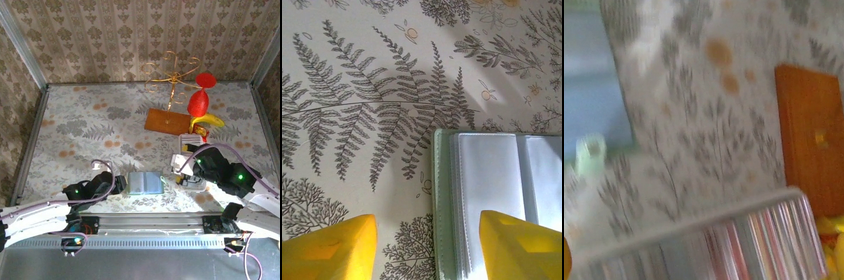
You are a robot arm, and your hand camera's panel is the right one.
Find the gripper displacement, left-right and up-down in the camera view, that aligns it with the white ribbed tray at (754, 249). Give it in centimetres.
Jog 5.0 cm right and 12.4 cm down.
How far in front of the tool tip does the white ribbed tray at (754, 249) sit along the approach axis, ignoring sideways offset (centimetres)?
Something like 11.7 cm.
